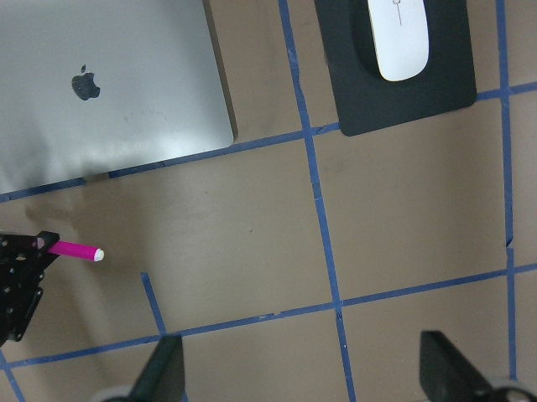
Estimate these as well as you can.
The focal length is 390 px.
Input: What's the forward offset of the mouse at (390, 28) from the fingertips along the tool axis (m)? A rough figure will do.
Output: 0.28
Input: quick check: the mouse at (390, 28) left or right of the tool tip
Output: right
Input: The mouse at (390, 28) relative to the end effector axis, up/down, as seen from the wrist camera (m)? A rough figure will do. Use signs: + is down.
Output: -0.21
